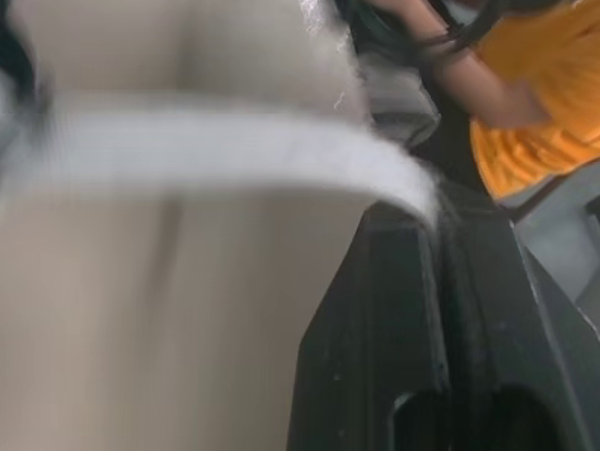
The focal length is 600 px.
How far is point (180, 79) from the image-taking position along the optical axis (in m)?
0.21

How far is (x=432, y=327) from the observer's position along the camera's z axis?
0.06 meters

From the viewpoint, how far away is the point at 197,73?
214 millimetres

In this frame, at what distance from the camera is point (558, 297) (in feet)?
0.21

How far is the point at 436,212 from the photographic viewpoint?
7.7 cm

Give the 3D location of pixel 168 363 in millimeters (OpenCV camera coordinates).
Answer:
(-31, 33, 151)

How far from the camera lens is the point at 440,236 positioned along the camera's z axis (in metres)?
0.07

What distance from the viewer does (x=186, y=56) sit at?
8.47 inches

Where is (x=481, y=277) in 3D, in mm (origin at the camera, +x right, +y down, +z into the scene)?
(20, 6, 66)

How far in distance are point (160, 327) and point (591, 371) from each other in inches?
4.56

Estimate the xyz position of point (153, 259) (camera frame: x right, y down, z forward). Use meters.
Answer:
(-0.038, 0.009, 0.163)

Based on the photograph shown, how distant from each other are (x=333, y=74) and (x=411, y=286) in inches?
8.74

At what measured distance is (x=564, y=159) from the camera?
94.0 cm

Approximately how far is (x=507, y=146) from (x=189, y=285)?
877 mm

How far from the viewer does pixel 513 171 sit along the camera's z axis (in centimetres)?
97.1
